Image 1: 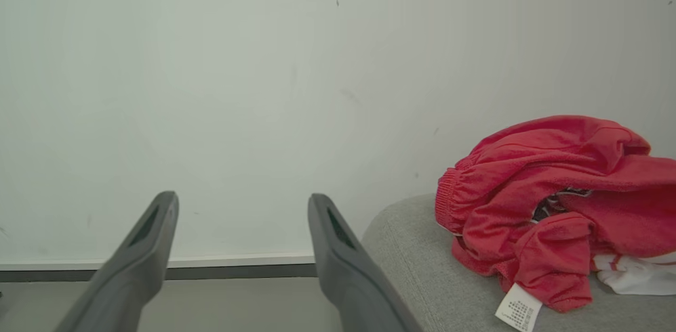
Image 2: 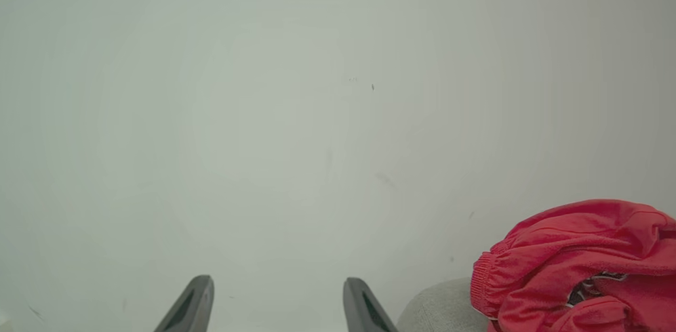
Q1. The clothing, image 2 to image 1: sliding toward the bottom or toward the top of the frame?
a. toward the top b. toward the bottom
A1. a. toward the top

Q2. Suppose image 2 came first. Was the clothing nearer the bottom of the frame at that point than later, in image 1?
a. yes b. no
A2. a. yes

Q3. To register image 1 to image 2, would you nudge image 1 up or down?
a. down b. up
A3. a. down

